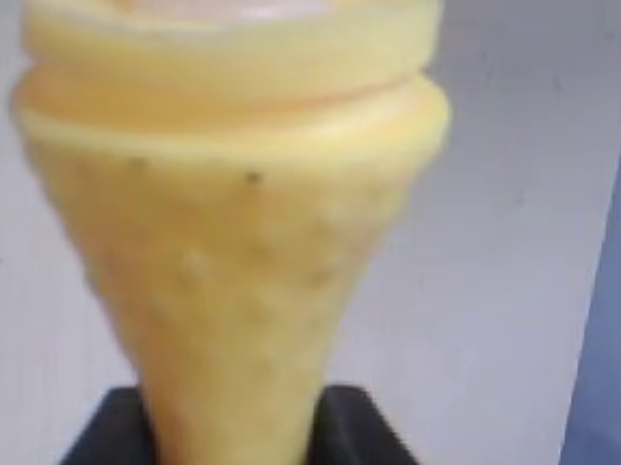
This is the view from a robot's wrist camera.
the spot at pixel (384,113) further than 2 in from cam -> Yes.
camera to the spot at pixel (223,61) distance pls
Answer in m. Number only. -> 0.083
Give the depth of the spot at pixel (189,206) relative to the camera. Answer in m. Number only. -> 0.084
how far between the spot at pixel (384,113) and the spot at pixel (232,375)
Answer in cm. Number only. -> 2.7
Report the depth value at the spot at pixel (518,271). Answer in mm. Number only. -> 476
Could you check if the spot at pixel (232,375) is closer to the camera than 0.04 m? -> No.
